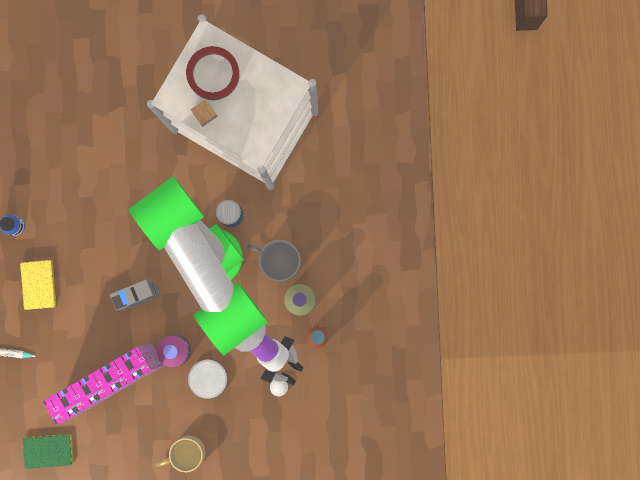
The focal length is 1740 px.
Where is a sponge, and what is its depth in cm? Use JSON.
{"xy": [38, 284], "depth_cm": 380.7}
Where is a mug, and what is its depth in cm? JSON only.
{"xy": [185, 454], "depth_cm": 382.3}
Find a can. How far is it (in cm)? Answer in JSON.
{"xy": [229, 213], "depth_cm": 371.1}
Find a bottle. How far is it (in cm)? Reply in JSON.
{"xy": [317, 336], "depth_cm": 369.3}
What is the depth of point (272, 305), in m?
3.84
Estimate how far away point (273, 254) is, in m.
3.84
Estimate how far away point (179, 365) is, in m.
3.83
